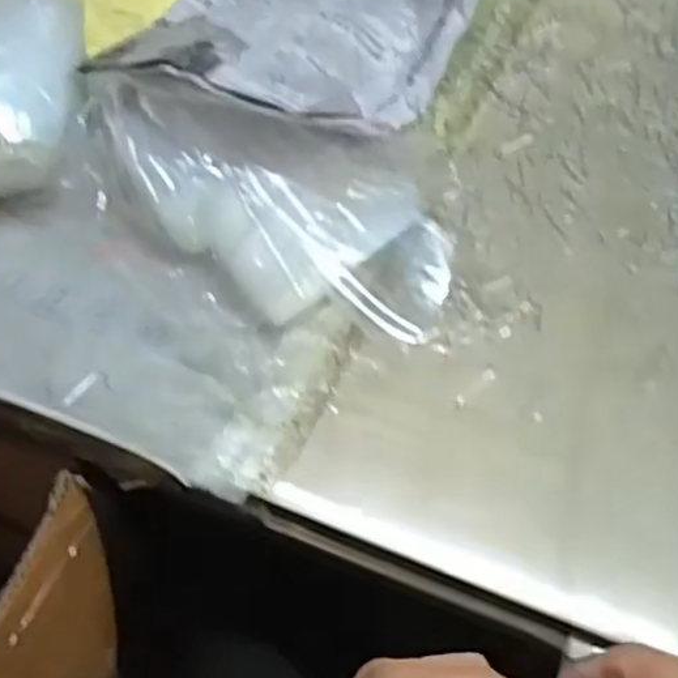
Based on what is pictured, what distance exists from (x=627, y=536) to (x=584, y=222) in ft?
0.701

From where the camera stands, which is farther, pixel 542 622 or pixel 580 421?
pixel 580 421

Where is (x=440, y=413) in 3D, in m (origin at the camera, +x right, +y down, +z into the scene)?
(0.057, 0.042, 0.480)

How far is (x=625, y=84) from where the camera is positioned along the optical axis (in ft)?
2.061

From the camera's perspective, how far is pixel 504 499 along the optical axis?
455mm

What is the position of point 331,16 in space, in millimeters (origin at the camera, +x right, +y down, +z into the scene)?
(-5, -224, 636)

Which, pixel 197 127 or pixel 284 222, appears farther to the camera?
pixel 197 127

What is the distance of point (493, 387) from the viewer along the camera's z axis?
1.597 feet

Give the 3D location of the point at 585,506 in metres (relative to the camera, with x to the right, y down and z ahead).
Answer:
(0.132, 0.089, 0.448)

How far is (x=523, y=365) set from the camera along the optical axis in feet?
1.621

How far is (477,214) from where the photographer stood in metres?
0.563

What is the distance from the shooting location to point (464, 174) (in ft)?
1.917

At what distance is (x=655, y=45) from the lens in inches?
25.79

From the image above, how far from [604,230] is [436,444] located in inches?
7.40

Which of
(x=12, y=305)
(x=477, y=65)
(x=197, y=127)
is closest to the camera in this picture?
(x=12, y=305)

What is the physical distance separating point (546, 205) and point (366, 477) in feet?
0.745

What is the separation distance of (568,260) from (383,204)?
4.75 inches

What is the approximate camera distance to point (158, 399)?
482 millimetres

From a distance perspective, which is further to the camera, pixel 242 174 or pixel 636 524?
pixel 242 174

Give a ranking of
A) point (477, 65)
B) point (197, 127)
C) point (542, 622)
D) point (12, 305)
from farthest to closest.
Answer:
point (477, 65)
point (197, 127)
point (12, 305)
point (542, 622)

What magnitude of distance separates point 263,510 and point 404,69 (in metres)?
0.346

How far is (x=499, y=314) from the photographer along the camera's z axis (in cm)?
51.4

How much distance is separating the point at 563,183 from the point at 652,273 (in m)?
0.091
